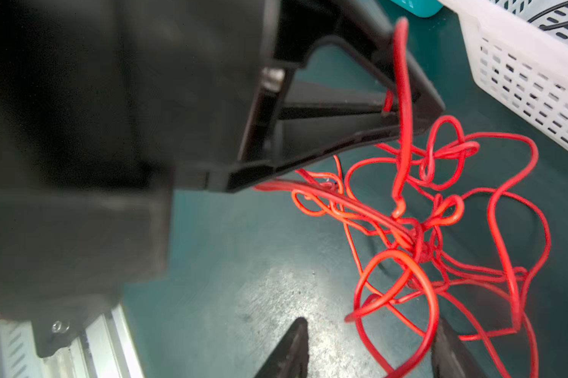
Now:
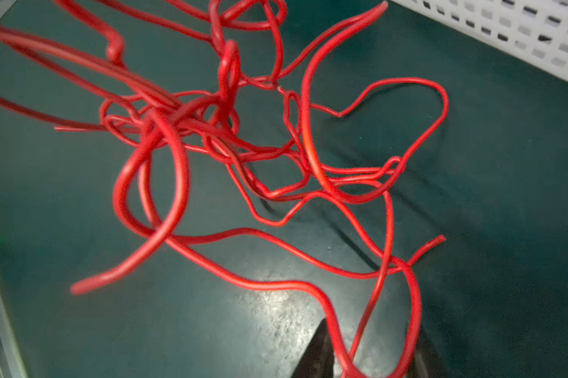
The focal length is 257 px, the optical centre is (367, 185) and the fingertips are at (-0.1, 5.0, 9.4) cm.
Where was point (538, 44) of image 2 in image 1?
out of view
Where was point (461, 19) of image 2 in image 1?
[559, 132]
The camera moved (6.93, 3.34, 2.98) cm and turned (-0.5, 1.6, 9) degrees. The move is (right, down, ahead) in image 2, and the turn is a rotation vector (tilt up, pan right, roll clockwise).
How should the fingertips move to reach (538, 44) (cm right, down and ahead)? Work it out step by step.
In image 1: out of view, so can't triangulate
Estimated depth: about 13.1 cm
Right of the camera: about 8.7 cm
Down from the camera: about -6.7 cm
From the fingertips = (right, down, depth) - fingertips = (8.7, -6.7, 13.1) - (-0.1, 5.0, 9.4) = (8.8, -11.7, 3.7) cm
Between the fingers? no
